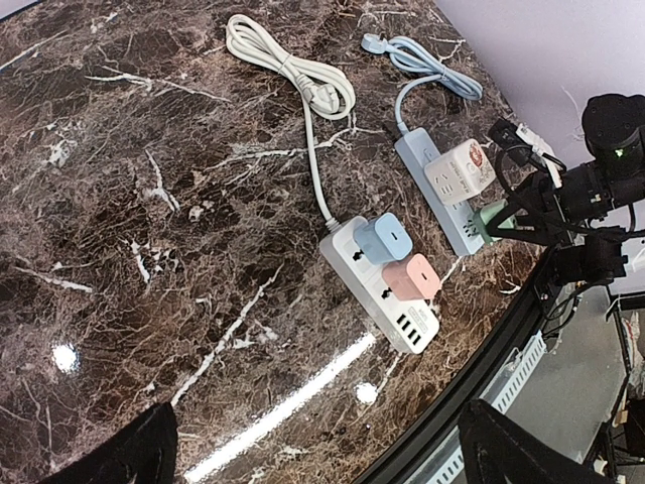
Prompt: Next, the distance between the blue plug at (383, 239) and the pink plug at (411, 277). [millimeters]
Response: around 45 mm

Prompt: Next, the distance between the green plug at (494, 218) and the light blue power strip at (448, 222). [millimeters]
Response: around 62 mm

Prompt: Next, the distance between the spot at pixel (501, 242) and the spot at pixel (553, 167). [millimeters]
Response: around 201 mm

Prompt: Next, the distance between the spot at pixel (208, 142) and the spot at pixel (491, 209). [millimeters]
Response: around 324 mm

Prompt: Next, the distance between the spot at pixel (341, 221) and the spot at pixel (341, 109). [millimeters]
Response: around 127 mm

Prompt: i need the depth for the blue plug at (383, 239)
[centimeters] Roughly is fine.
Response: around 30 cm

